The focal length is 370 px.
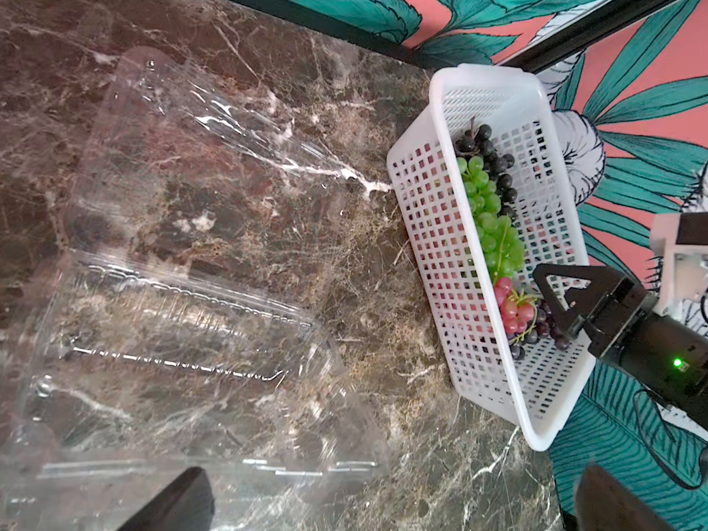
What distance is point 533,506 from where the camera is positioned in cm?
50.5

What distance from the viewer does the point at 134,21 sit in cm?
27.4

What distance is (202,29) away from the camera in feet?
0.997

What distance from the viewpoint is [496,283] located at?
0.408m

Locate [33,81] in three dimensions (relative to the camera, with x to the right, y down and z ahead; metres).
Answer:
(-0.181, -0.098, 0.235)

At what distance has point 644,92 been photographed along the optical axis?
0.471 m

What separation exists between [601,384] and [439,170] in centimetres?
46.4

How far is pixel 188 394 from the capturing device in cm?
25.9

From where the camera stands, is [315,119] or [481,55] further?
[481,55]

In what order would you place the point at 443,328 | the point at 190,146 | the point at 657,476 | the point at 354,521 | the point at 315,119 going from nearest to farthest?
1. the point at 190,146
2. the point at 354,521
3. the point at 315,119
4. the point at 443,328
5. the point at 657,476

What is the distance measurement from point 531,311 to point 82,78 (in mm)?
445

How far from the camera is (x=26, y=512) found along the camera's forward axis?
206 millimetres

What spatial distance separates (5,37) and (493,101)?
0.416 metres

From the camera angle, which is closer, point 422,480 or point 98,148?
point 98,148

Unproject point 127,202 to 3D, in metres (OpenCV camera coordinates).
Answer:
(-0.142, -0.037, 0.255)

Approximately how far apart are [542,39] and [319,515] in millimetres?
636

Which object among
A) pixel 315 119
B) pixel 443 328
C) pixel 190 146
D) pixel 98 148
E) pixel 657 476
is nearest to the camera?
pixel 98 148

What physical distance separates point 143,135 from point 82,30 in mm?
65

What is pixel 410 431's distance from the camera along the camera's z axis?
378 mm

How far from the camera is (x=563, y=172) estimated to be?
46.8 cm

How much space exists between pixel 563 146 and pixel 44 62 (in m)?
0.602

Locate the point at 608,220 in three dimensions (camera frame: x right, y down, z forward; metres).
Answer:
(0.378, -0.062, 0.521)

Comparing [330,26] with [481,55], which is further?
[481,55]
